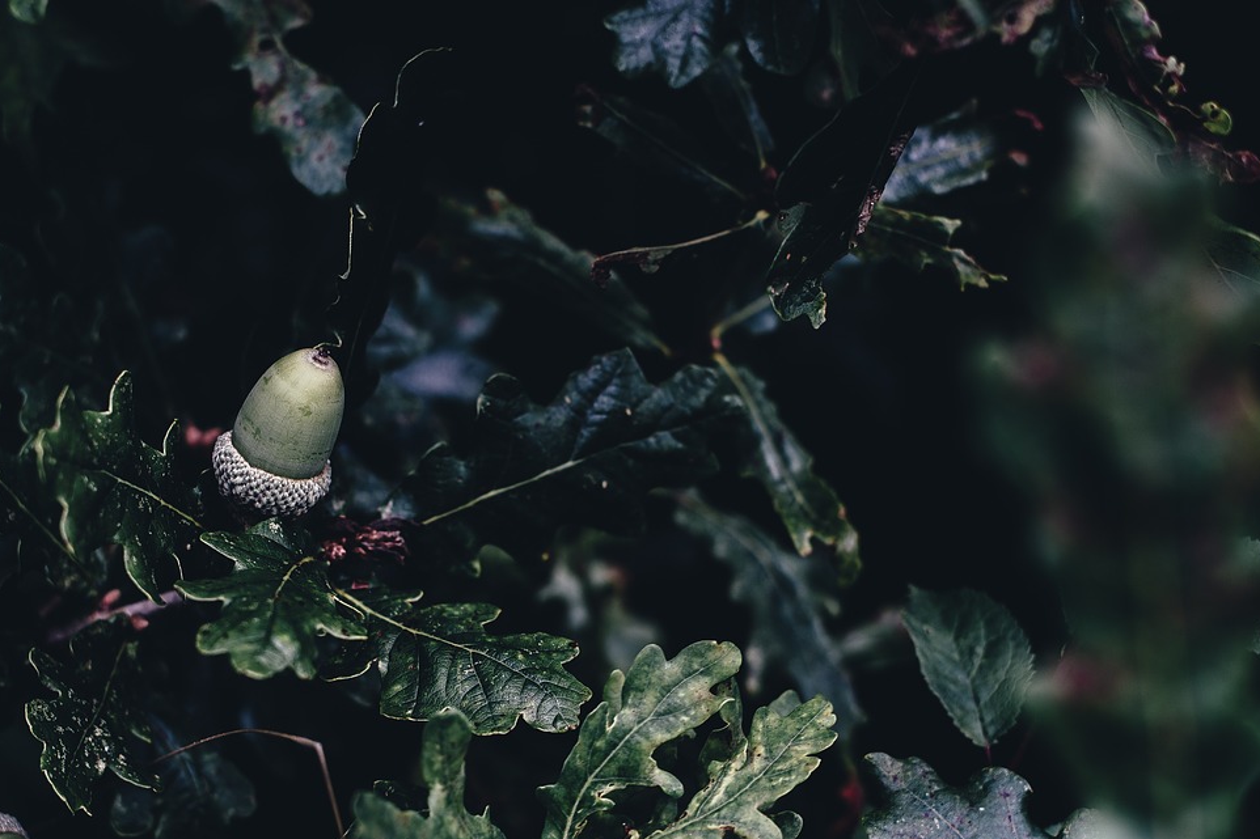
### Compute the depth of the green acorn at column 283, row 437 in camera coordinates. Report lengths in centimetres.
22.4 cm

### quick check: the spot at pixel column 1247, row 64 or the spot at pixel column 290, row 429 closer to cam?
The spot at pixel column 290, row 429

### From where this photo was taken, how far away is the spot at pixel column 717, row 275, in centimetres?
30.0 cm

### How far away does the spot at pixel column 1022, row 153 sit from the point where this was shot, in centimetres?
28.4 cm

